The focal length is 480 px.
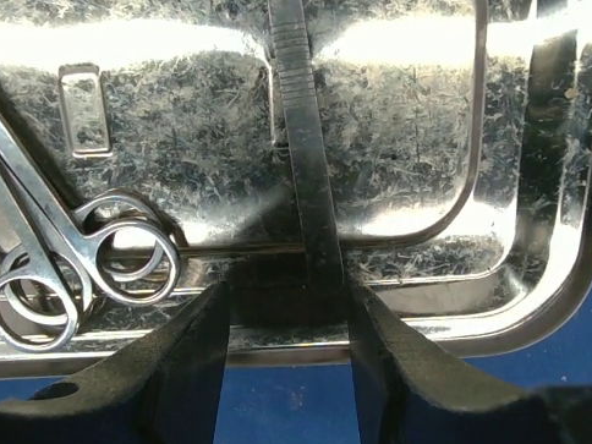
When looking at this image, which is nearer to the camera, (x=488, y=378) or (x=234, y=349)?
(x=488, y=378)

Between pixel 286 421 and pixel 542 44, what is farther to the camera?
pixel 286 421

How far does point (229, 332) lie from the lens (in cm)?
14.4

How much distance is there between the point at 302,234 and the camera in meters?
0.151

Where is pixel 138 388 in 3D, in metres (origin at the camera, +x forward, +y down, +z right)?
(0.075, 0.026, -0.024)

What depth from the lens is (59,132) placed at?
0.464ft

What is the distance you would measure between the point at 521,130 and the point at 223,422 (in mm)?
141

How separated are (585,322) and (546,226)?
1.61 inches

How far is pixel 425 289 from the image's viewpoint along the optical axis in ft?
0.513

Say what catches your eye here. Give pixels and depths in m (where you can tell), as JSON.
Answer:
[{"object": "ring-handled instruments", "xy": [76, 236]}, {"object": "flat silver handle", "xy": [296, 96], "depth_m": 0.137}]

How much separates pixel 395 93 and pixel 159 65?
0.223ft

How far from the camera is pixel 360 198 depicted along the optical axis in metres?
0.147

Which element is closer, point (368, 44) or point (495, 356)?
point (368, 44)

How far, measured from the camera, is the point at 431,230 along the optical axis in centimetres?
15.0

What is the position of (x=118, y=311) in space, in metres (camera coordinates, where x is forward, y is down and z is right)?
(0.159, 0.029, -0.058)

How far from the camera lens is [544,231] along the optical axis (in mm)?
148

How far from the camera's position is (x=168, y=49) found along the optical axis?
0.133 meters
